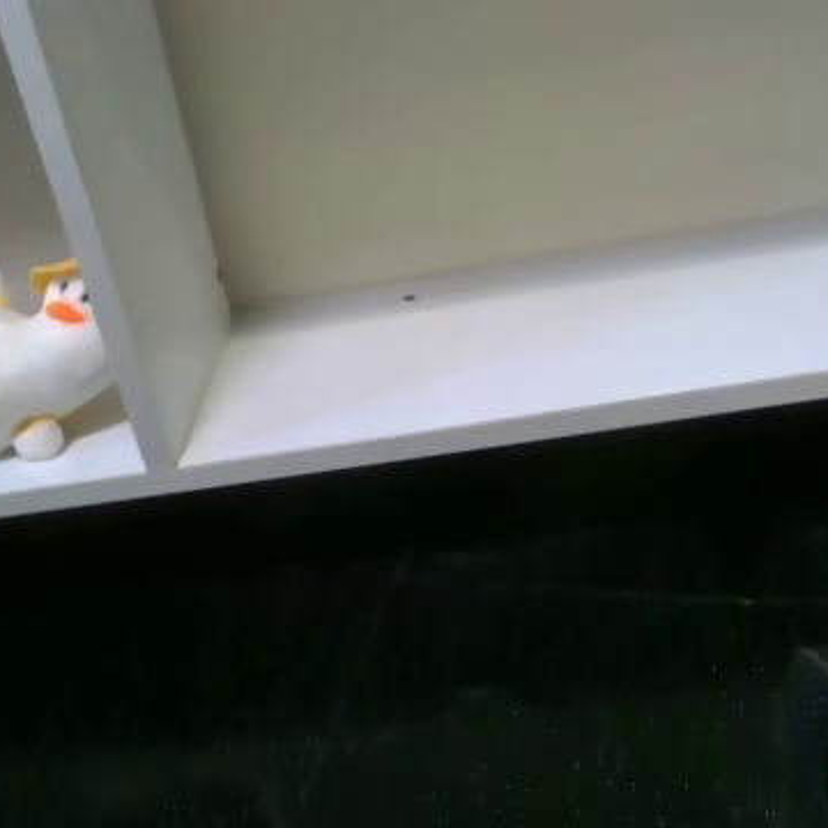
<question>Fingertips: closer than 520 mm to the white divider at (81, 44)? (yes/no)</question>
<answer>yes</answer>
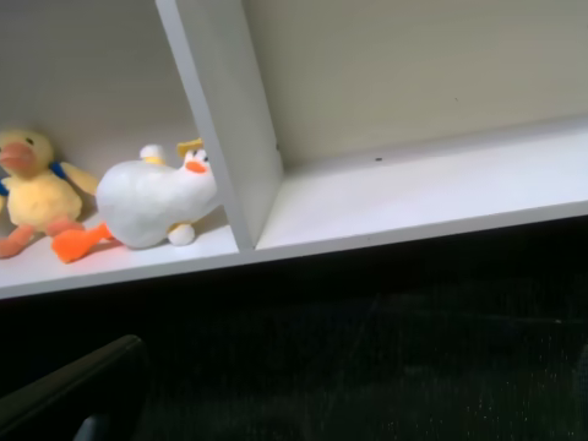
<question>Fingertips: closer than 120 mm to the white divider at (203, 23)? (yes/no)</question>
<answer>no</answer>
